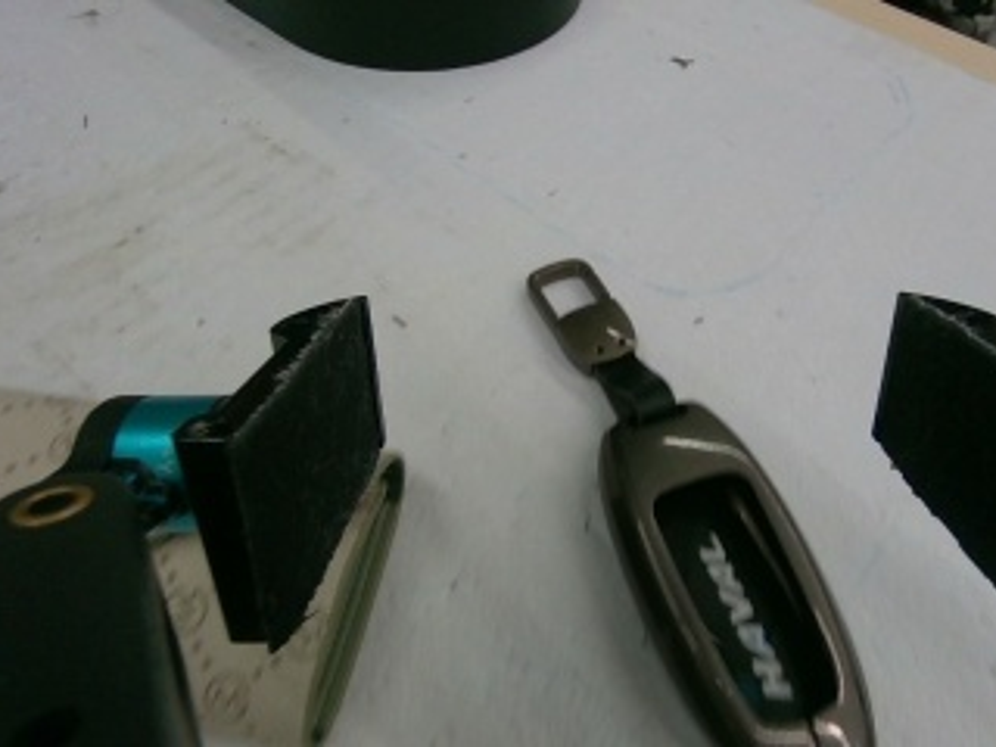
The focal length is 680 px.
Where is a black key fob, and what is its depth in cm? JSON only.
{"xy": [720, 568], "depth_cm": 14.7}
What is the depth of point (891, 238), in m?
0.23
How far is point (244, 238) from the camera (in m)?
0.22
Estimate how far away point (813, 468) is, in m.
0.18
